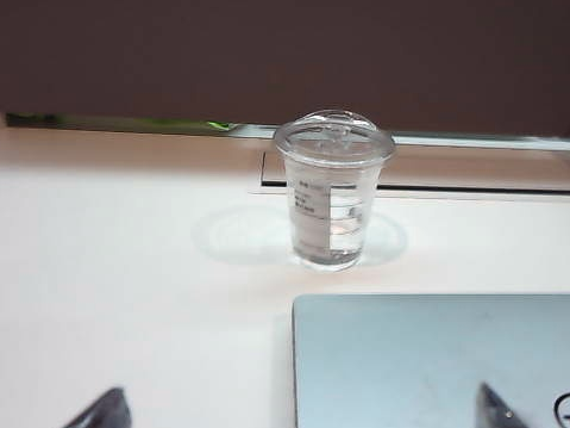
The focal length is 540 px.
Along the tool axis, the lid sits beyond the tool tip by 31.0 centimeters.
